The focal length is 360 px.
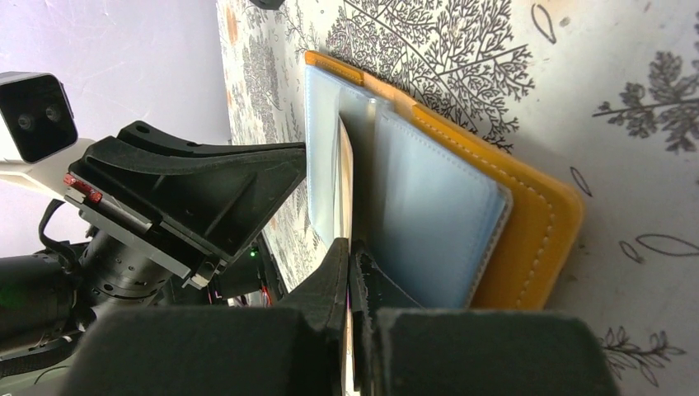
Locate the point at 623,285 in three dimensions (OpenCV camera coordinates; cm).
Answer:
(5.2, 1.6, 6.8)

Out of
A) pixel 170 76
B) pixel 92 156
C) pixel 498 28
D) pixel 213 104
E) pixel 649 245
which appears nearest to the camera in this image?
pixel 649 245

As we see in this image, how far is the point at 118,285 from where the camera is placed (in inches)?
9.06

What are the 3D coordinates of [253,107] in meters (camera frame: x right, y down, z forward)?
(-0.108, -0.102, 0.385)

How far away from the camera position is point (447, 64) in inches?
3.97

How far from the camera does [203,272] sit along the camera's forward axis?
8.25 inches

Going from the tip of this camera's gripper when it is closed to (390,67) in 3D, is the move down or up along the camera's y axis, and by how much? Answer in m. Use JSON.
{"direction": "up", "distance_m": 0.067}

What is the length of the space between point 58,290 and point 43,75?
5.02 inches

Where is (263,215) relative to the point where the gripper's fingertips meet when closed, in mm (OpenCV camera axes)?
(-54, -10, 68)

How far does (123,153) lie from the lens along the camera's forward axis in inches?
7.83

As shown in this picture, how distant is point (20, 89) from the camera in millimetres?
185

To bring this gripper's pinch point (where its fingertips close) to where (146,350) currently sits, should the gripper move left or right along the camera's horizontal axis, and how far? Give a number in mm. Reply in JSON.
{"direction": "left", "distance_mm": 18}

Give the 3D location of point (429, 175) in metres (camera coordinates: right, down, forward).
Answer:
(0.023, -0.008, 0.105)

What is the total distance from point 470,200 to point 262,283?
0.422 meters

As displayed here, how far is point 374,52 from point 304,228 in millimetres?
169

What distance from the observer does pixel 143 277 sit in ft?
0.755

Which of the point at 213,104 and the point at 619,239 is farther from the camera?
the point at 213,104

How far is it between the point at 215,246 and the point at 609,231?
7.70 inches

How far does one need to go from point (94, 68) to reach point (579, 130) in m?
0.664

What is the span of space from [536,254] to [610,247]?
0.56 inches

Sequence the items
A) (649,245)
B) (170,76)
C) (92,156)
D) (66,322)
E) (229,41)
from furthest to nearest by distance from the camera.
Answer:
(170,76) > (229,41) > (66,322) > (92,156) > (649,245)

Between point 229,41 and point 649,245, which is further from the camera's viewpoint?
point 229,41

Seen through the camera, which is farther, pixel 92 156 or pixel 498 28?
pixel 92 156

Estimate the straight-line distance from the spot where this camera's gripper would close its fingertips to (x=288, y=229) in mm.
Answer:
194

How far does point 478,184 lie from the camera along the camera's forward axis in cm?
8.8

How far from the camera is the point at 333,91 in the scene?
0.152m

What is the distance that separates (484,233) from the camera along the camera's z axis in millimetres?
89
